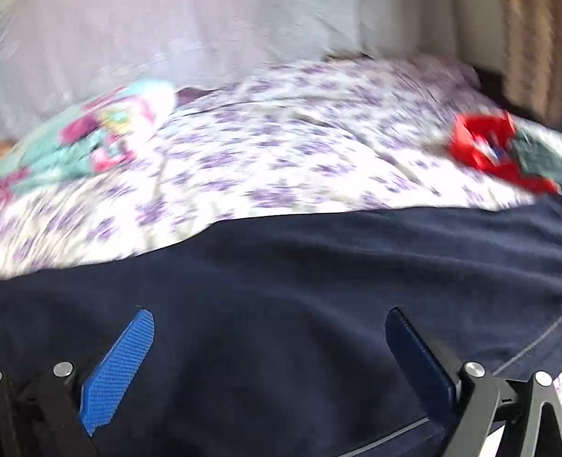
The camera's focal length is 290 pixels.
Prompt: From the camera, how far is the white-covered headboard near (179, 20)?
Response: 0.627 m

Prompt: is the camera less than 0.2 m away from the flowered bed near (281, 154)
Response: No

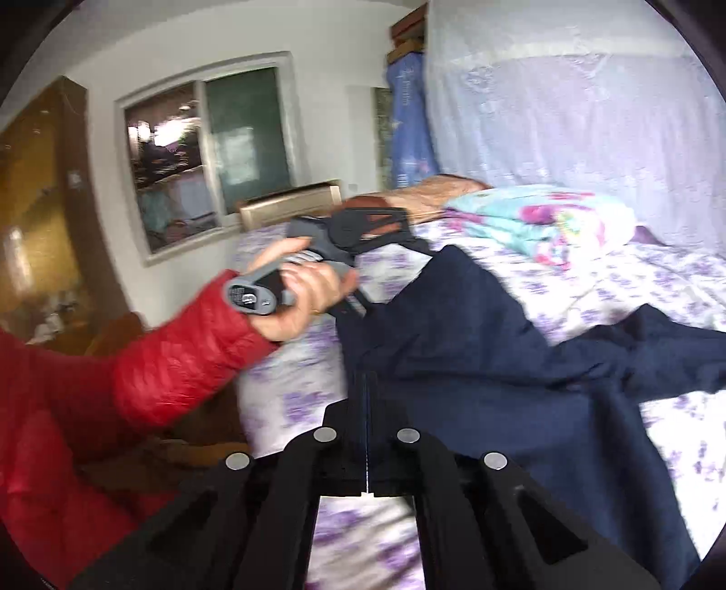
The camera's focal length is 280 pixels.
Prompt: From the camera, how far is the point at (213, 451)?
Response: 0.354 m

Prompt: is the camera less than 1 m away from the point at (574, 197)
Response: Yes

